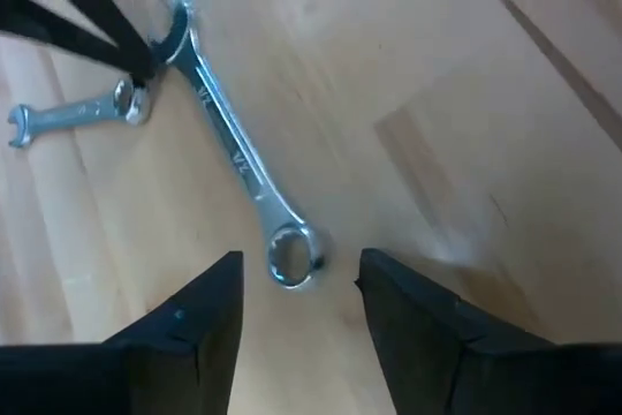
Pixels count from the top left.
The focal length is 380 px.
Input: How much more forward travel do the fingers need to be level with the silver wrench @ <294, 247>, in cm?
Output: approximately 1.2 cm
